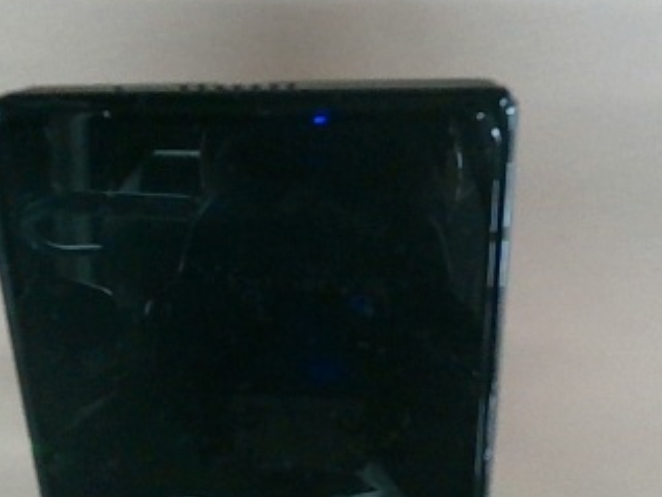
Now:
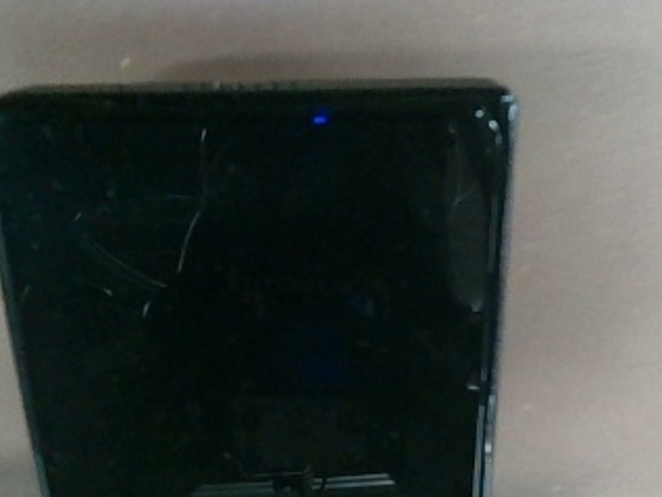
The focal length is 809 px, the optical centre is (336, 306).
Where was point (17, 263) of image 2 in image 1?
on the gripper
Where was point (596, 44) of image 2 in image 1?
hidden
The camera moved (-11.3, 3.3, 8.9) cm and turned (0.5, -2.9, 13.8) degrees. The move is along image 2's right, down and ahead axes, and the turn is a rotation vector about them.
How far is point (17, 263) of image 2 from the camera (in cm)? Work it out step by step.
In image 1: it moves with the camera, so can't triangulate
Depth ≈ 10.9 cm
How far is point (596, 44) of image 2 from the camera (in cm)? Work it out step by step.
In image 1: hidden, so can't triangulate
Depth ≈ 12.8 cm
